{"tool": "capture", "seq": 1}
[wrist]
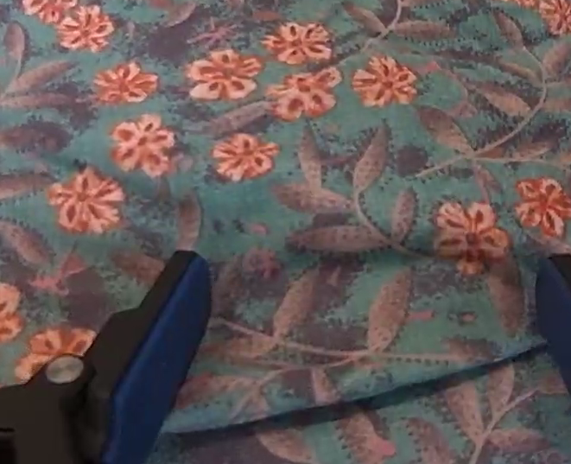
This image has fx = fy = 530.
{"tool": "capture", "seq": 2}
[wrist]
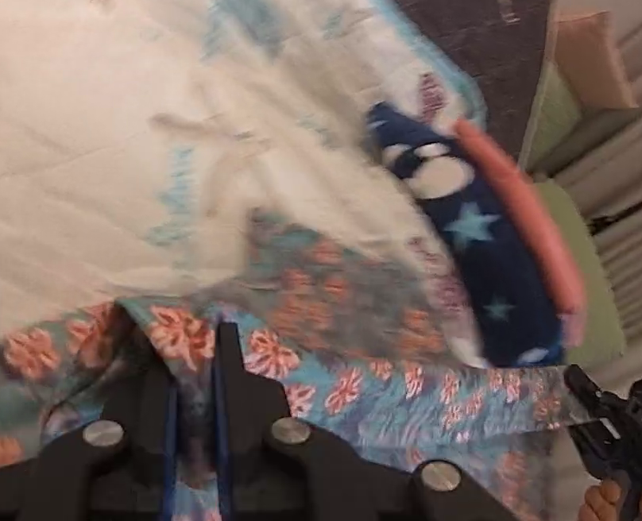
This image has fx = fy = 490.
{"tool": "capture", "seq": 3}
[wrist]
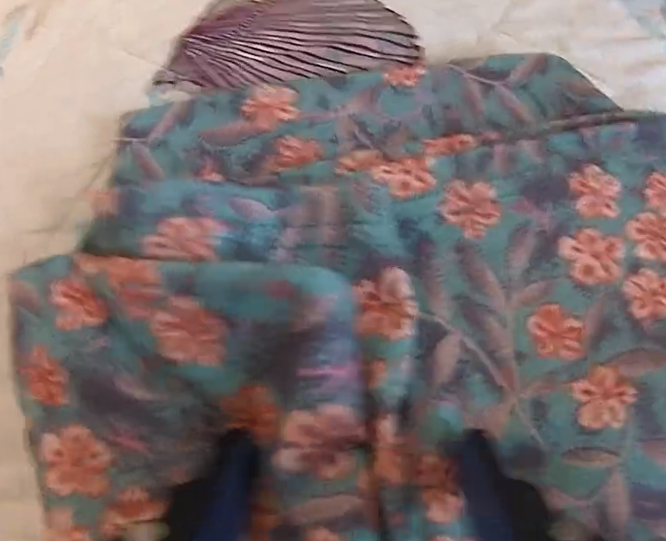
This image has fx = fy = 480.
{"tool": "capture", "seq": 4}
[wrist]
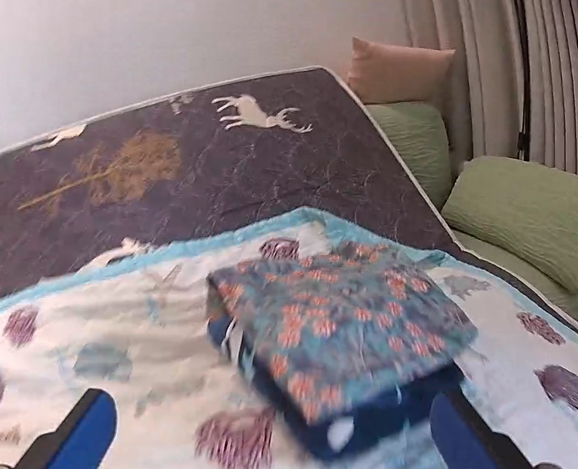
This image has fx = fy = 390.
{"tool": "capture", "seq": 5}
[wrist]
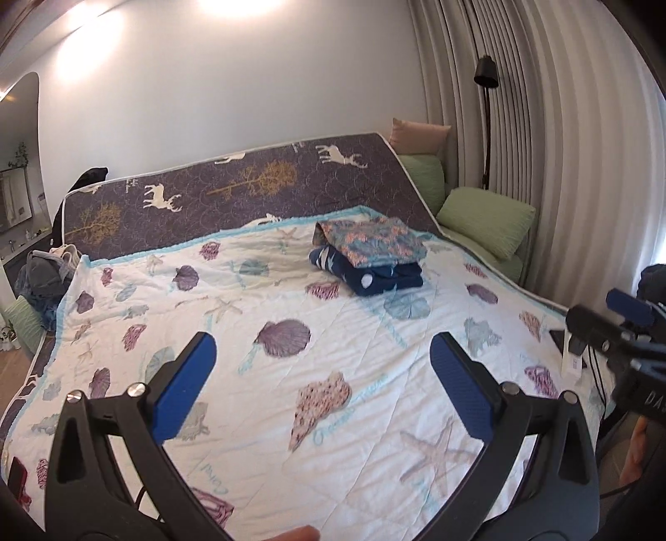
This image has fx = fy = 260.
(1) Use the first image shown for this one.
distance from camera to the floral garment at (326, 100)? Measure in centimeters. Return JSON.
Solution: {"answer_cm": 13.3}
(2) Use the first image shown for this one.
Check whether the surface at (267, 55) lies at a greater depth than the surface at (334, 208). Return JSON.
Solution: {"answer": true}
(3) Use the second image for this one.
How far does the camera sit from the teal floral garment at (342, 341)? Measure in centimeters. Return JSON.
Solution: {"answer_cm": 27.7}
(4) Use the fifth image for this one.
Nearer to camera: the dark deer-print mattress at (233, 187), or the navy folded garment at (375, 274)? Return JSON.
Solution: {"answer": "navy folded garment"}
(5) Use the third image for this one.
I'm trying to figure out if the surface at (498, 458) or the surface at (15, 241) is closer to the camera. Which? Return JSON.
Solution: {"answer": "surface at (498, 458)"}
